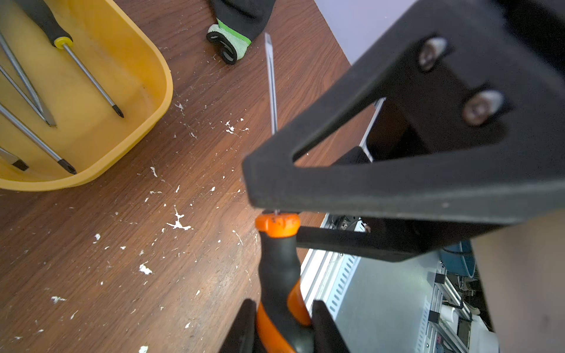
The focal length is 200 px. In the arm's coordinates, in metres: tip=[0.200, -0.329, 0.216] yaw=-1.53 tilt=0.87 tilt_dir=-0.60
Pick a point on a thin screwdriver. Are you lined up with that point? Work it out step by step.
Thin screwdriver: at (48, 148)
Going straight down, the gripper lands at: (195, 258)
Offset right in the picture ≈ -0.139 m
Offset up in the picture ≈ 0.105 m
Picture right, in the arm's axes = (cos(yaw), sin(yaw)) = (cos(-1.53), sin(-1.53)) = (0.041, -0.999)
Picture up, in the arm's axes = (-sin(yaw), cos(yaw)) = (0.999, 0.041)
Move = offset right · picture right + offset up · picture up = -0.139 · (0.041, -0.999) + 0.105 · (0.999, 0.041) = (0.099, 0.143) m
New position = tip + move = (0.200, -0.329) + (0.099, 0.143) = (0.299, -0.186) m
Distance to move = √(0.099² + 0.143²) = 0.174 m
Lined up (within 0.02 m)? 0.174 ≥ 0.02, so no
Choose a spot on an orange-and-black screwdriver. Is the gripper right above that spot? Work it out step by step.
Orange-and-black screwdriver: at (285, 332)
Going straight down, the gripper lands at: (195, 258)
Offset right in the picture ≈ -0.016 m (measured in the arm's xy plane; from this camera angle, the point appears right of the landing spot)
Offset up in the picture ≈ 0.000 m
Picture right, in the arm's axes = (cos(yaw), sin(yaw)) = (cos(-1.53), sin(-1.53)) = (0.041, -0.999)
Picture up, in the arm's axes = (-sin(yaw), cos(yaw)) = (0.999, 0.041)
Move = offset right · picture right + offset up · picture up = -0.016 · (0.041, -0.999) + 0.000 · (0.999, 0.041) = (-0.001, 0.016) m
New position = tip + move = (0.200, -0.329) + (-0.001, 0.016) = (0.199, -0.313) m
Distance to move = √((-0.001)² + 0.016²) = 0.016 m
Lined up (within 0.02 m)? 0.016 < 0.02, so yes
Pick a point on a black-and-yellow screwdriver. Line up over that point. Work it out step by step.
Black-and-yellow screwdriver: at (59, 42)
Going straight down, the gripper lands at: (195, 258)
Offset right in the picture ≈ -0.143 m
Offset up in the picture ≈ 0.204 m
Picture right, in the arm's axes = (cos(yaw), sin(yaw)) = (cos(-1.53), sin(-1.53)) = (0.041, -0.999)
Picture up, in the arm's axes = (-sin(yaw), cos(yaw)) = (0.999, 0.041)
Move = offset right · picture right + offset up · picture up = -0.143 · (0.041, -0.999) + 0.204 · (0.999, 0.041) = (0.198, 0.151) m
New position = tip + move = (0.200, -0.329) + (0.198, 0.151) = (0.398, -0.178) m
Distance to move = √(0.198² + 0.151²) = 0.249 m
Lined up before the move (within 0.02 m)? 0.249 ≥ 0.02, so no
